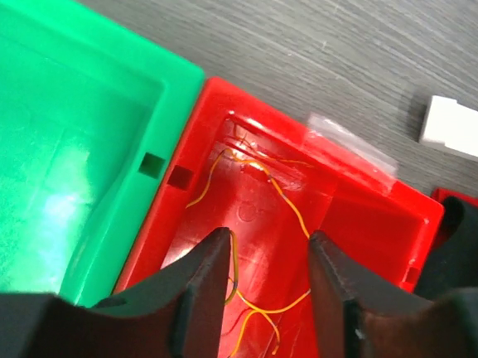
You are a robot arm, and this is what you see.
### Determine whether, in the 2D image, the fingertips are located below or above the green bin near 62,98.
The fingertips appear below the green bin near 62,98 in the 2D image.

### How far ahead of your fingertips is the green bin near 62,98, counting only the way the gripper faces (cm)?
About 5.9 cm.

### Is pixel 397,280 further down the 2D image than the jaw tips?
Yes.

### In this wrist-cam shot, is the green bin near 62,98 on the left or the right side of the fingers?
From what I can see, left.

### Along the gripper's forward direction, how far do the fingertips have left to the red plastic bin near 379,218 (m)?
0.026 m.

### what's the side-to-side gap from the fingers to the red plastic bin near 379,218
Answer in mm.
Best guess: 57 mm to the right.

